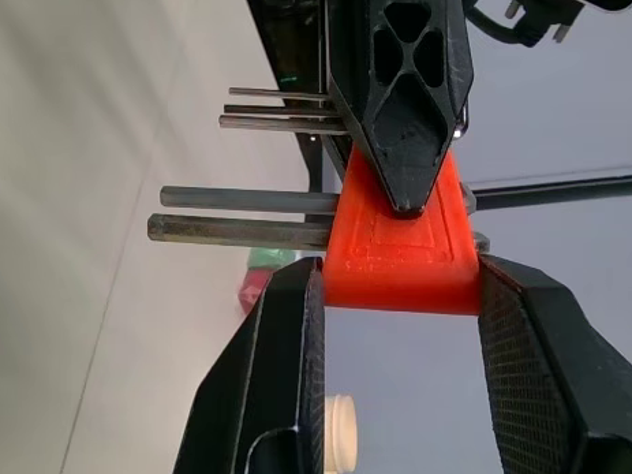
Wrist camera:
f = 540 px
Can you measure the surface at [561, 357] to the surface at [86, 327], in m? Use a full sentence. Between the surface at [561, 357] and the surface at [86, 327], the distance is 0.256 m.
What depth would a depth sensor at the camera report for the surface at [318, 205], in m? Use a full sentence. The surface at [318, 205] appears at a camera distance of 0.107 m.
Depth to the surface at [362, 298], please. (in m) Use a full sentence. The surface at [362, 298] is at a depth of 0.093 m.
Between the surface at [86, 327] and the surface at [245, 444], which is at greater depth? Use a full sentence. Between the surface at [86, 327] and the surface at [245, 444], the greater distance from the camera belongs to the surface at [86, 327].
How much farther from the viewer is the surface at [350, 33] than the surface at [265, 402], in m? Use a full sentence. The depth of the surface at [350, 33] exceeds that of the surface at [265, 402] by 0.039 m.
